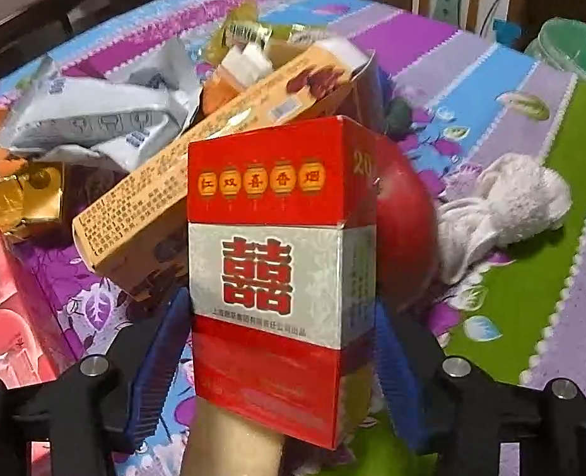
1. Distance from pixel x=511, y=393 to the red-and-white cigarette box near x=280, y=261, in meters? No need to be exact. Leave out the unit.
0.07
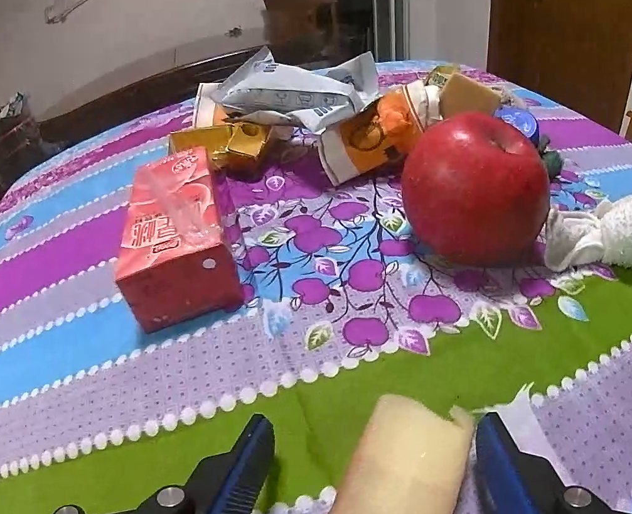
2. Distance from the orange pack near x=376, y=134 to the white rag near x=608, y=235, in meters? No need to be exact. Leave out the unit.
0.16
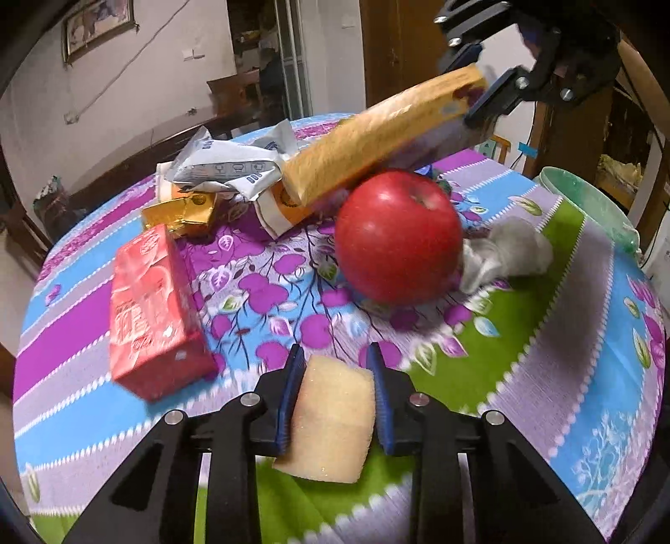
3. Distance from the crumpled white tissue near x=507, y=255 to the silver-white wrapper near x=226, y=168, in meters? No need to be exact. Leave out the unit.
0.23
